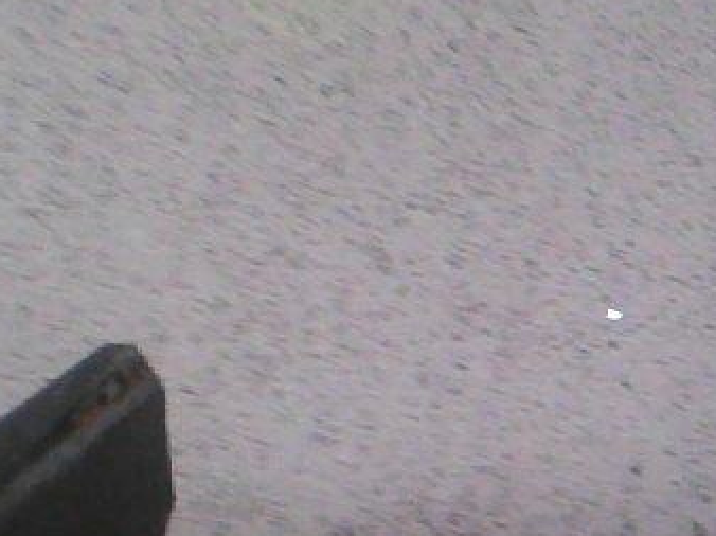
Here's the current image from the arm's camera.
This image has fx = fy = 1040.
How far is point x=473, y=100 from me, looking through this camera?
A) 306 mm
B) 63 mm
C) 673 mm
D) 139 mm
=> A
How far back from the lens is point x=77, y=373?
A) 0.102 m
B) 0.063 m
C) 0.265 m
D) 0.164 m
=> A
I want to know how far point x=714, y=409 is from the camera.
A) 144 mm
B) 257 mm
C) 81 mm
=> B
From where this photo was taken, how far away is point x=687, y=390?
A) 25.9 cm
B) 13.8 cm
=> A
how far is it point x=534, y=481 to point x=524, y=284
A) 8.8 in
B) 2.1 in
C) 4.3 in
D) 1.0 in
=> B
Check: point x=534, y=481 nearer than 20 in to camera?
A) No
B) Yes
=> B
